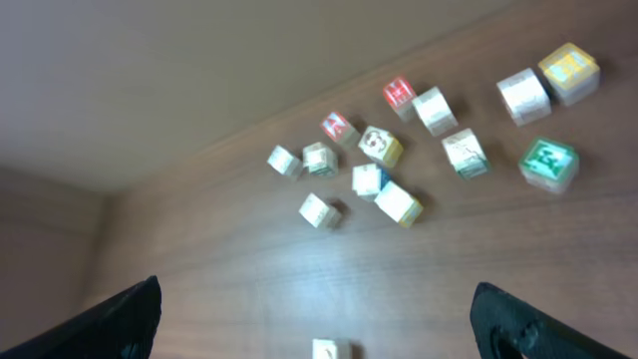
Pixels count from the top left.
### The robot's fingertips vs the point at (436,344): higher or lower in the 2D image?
In the 2D image, the robot's fingertips appear higher than the point at (436,344).

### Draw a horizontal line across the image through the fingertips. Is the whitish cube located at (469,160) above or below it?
In the image, the whitish cube located at (469,160) is above the fingertips.

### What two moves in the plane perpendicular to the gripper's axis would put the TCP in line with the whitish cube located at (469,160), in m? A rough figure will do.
The gripper should go 0.15 meters to the right and 0.04 meters down.

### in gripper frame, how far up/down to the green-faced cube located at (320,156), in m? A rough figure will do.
Shift 0.08 meters down.

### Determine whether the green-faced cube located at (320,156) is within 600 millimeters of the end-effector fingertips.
Yes

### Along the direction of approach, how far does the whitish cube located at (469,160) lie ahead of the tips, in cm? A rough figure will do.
22 centimeters from the fingertips.

